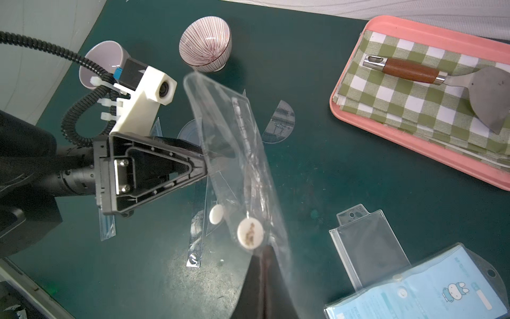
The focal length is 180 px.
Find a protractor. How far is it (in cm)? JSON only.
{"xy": [278, 124], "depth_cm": 35.7}
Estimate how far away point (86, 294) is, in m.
0.347
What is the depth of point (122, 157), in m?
0.171
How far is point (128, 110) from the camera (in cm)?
17.1
